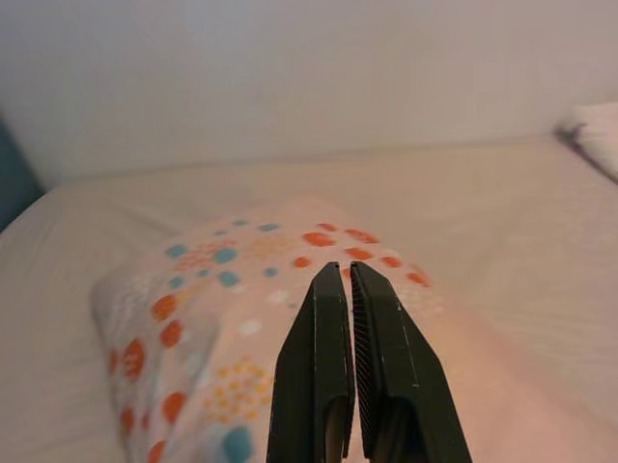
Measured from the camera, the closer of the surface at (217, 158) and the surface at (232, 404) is the surface at (232, 404).
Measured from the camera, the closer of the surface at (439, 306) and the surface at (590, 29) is the surface at (439, 306).
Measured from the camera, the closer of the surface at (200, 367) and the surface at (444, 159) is the surface at (200, 367).
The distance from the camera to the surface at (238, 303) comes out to 379 millimetres.
